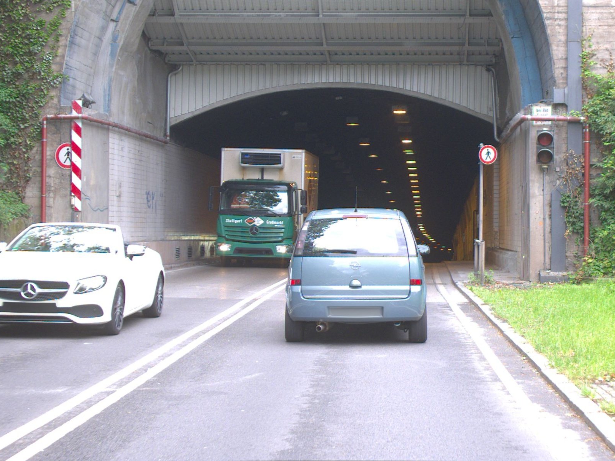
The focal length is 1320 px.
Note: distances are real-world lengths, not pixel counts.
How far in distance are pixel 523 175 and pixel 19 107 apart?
1323 cm

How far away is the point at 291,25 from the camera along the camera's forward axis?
35900mm

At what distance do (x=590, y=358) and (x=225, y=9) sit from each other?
2441cm

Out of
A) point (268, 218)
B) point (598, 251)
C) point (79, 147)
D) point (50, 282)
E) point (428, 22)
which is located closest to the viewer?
point (50, 282)

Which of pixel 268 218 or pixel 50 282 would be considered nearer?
pixel 50 282

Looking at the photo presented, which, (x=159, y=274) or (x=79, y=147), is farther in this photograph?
(x=79, y=147)

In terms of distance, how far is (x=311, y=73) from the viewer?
38.6 meters

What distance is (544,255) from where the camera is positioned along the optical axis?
2840 centimetres

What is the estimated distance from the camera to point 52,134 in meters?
30.2

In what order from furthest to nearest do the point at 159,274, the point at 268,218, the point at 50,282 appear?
the point at 268,218, the point at 159,274, the point at 50,282

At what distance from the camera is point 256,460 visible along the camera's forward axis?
8.26 meters

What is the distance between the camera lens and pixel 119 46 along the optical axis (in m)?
32.5

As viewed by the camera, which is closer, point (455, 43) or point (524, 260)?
point (524, 260)

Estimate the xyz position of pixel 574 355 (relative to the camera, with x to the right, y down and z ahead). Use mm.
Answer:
(2725, 1267, 13399)

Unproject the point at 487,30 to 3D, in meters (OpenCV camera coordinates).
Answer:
(4.87, -5.38, 35.56)

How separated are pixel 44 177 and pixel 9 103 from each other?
1.85 meters

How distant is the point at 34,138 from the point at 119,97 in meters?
3.04

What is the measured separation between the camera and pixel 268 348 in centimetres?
1514

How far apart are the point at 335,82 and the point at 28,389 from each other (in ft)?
91.5

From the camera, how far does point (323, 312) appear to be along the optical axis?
14556 mm

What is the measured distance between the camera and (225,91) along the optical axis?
38841mm

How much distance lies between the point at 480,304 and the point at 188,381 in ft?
37.1

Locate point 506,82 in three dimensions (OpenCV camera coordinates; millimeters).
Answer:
(5703, -4229, 37760)
